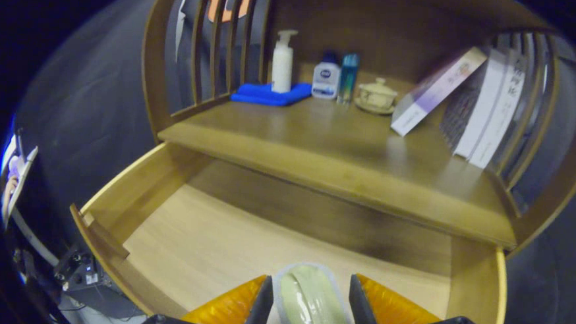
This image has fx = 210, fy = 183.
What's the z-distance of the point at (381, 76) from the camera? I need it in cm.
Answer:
Looks like 41.5 cm.
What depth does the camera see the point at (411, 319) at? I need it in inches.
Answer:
I'd say 2.3 in.
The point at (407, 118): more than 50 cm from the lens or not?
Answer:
No
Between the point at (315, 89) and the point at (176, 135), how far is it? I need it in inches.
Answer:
It's about 12.9 in.
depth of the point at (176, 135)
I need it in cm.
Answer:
Its depth is about 30.9 cm.
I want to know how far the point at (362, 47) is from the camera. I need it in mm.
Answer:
399 mm from the camera.
